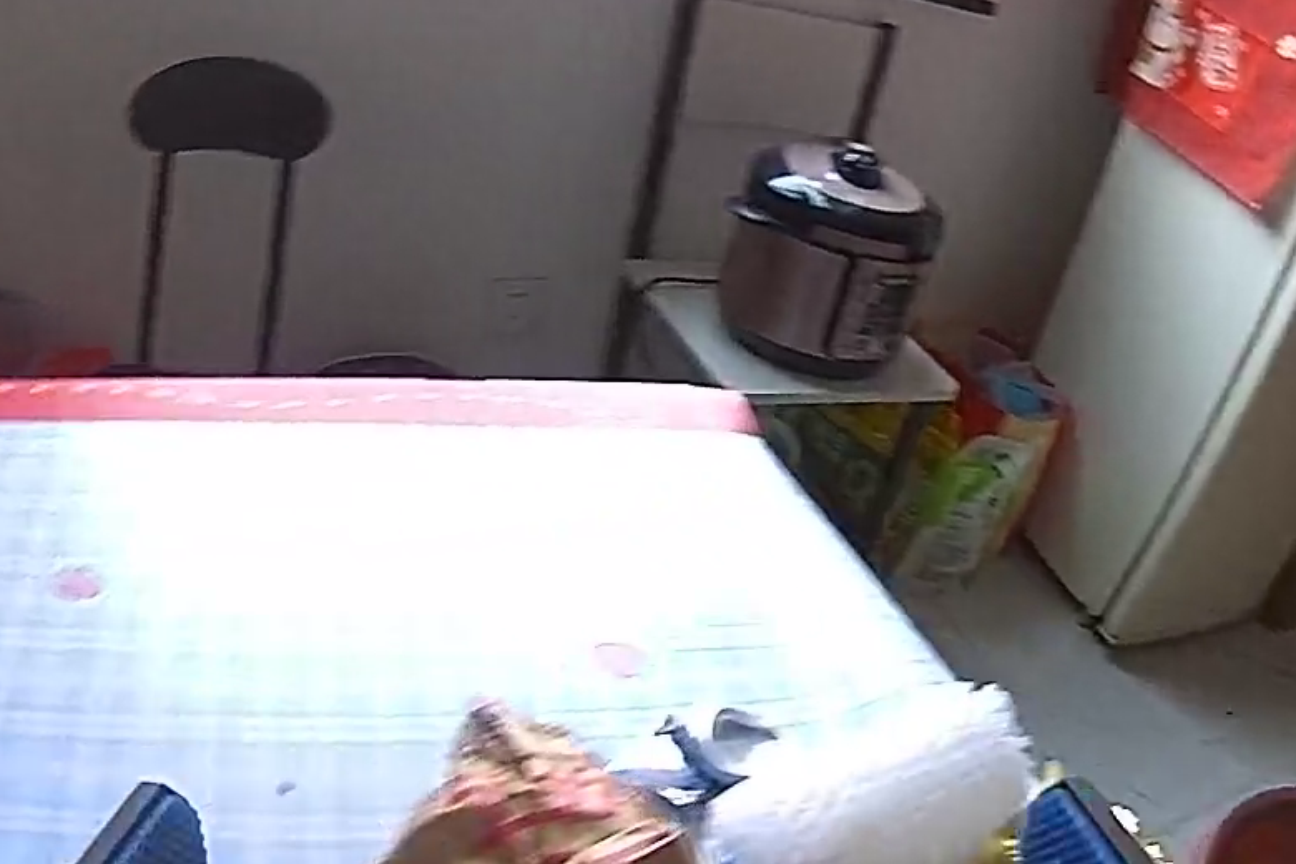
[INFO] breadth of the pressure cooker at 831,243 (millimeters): 259
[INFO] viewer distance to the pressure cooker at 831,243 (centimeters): 122.0
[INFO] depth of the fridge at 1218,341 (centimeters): 138.7
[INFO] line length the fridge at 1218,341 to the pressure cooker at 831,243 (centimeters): 69.6
